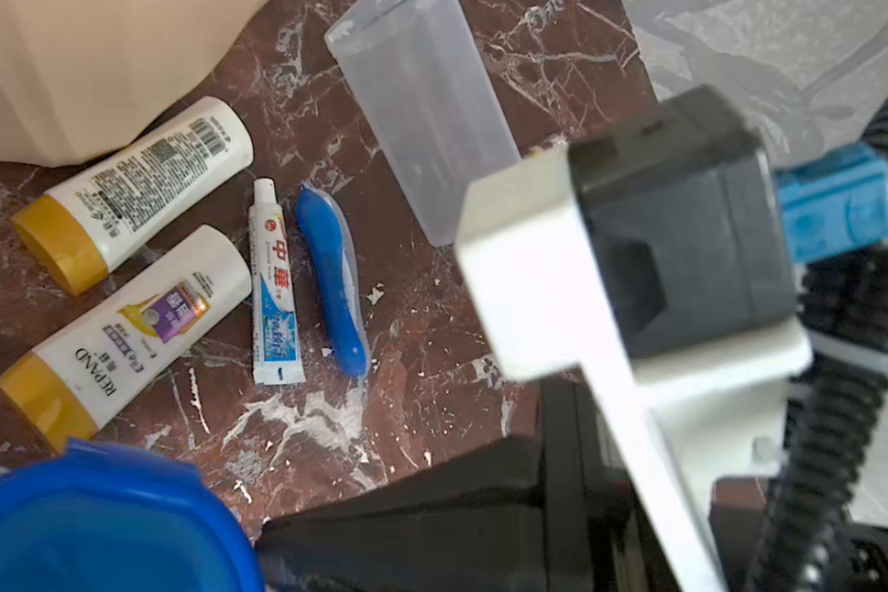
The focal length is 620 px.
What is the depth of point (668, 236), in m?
0.09
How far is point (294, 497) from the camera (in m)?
0.33
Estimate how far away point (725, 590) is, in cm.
11.6
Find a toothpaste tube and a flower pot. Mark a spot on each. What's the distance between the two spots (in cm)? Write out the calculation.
Toothpaste tube: at (274, 299), depth ≈ 33.1 cm
Flower pot: at (24, 24), depth ≈ 17.3 cm
Difference in the image plane ≈ 8.1 cm
Depth difference = 33.1 - 17.3 = 15.8 cm
Straight-line distance = sqrt(difference in the image plane^2 + depth difference^2) = sqrt(8.1^2 + 15.8^2) = 17.8 cm
